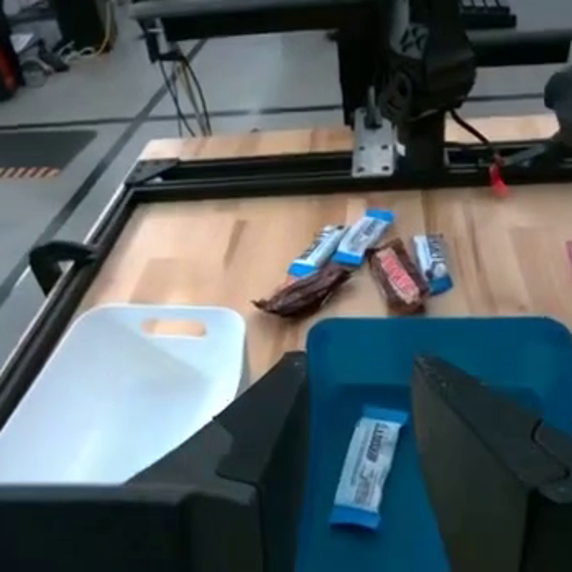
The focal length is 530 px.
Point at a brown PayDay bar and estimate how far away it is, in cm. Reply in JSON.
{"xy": [393, 268], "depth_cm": 51.2}
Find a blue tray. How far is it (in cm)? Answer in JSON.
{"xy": [516, 350], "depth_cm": 39.5}
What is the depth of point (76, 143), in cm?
296.8
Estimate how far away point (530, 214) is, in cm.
58.0
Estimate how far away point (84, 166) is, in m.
2.748
